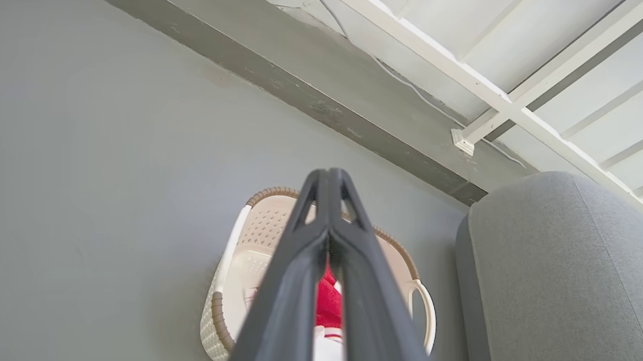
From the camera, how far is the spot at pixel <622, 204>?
0.583 m

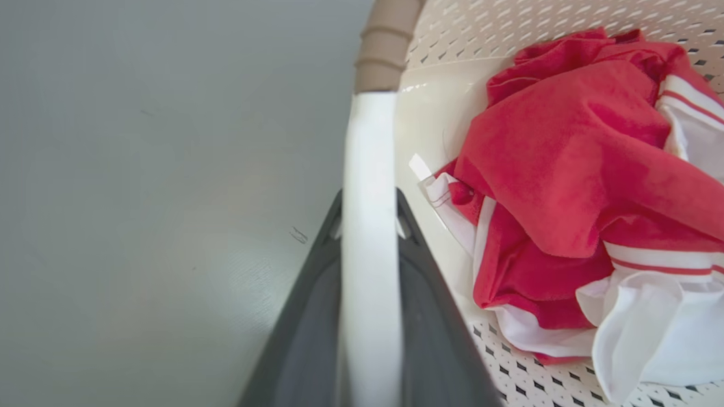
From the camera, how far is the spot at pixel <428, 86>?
0.190 m

